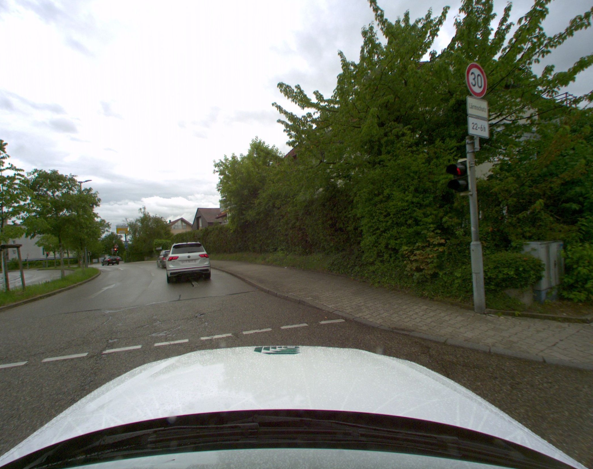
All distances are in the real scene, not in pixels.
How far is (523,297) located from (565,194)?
290 cm

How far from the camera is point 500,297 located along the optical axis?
5.38 meters

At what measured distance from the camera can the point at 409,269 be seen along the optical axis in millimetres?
6836

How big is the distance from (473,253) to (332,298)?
2904 millimetres

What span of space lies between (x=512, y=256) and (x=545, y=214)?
7.97ft

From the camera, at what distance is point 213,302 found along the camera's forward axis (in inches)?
266

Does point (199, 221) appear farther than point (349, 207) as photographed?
Yes

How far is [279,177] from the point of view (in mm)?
9790

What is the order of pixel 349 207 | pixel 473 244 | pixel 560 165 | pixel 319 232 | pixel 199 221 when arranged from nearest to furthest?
pixel 473 244, pixel 560 165, pixel 349 207, pixel 319 232, pixel 199 221

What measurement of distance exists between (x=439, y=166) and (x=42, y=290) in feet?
45.0

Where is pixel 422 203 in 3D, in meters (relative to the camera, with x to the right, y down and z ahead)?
(2.93, -0.71, 6.85)

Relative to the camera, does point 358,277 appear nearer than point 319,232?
Yes

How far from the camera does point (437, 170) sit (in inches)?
274

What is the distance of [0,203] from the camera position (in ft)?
28.5

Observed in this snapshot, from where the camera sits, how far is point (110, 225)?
95.6 feet

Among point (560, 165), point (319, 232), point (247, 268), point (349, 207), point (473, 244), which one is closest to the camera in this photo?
point (473, 244)

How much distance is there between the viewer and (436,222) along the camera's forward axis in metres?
6.90

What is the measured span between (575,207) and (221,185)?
745 inches

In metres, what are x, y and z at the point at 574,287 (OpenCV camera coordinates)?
(5.30, 1.01, 5.80)

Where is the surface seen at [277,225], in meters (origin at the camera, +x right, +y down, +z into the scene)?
(-1.17, -0.48, 15.71)

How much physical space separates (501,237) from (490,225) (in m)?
0.41

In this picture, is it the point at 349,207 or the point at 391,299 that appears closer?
the point at 391,299

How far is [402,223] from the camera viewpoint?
7.21m
